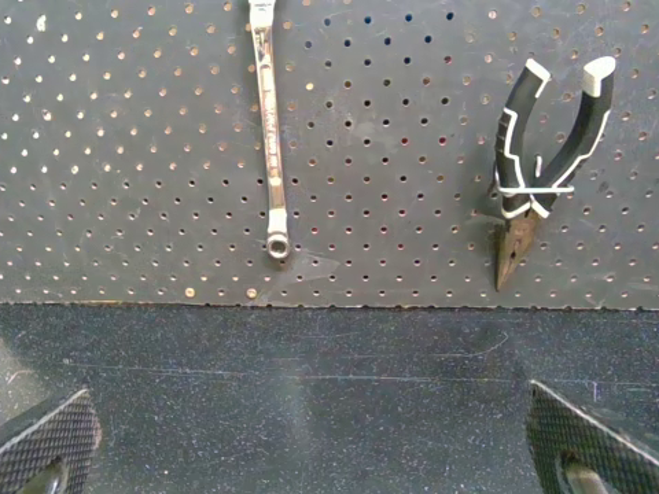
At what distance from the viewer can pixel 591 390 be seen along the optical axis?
291mm

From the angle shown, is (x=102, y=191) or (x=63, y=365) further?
(x=102, y=191)

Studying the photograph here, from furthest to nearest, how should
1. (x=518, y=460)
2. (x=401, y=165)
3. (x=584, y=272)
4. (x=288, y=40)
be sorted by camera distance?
1. (x=584, y=272)
2. (x=401, y=165)
3. (x=288, y=40)
4. (x=518, y=460)

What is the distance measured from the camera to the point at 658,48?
0.290m

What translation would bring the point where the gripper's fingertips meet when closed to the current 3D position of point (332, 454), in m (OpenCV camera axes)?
(0.008, 0.082, 0.156)

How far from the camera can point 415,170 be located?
322mm

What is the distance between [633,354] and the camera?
317 mm

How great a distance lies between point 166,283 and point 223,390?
11.6cm

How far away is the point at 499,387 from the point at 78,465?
26.4cm

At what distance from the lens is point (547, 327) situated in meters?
0.342

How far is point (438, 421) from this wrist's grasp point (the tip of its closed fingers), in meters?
0.201

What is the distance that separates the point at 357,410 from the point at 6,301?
1.068ft

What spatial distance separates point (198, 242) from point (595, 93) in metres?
0.280

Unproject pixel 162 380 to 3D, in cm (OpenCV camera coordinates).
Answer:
(-11.6, 9.3, 30.0)

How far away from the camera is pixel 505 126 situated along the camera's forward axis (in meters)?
0.275

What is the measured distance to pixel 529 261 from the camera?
0.346 meters

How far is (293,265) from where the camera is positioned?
35.4cm

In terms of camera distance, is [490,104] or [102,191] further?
[102,191]

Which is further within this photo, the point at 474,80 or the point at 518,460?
the point at 474,80

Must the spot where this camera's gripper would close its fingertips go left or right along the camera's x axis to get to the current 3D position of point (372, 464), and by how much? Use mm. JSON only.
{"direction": "right", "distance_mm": 30}

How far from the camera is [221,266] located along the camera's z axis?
356mm

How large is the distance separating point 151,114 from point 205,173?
0.183 feet

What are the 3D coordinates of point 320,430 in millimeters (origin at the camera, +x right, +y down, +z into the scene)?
(-6, 110, 266)

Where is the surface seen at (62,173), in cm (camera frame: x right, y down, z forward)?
(-20.7, -5.7, 33.1)

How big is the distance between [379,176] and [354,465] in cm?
19.1

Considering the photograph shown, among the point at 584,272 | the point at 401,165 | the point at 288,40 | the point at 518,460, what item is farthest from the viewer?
the point at 584,272

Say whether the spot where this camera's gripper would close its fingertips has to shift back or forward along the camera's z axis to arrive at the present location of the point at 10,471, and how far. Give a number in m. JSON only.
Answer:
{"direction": "back", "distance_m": 0.024}
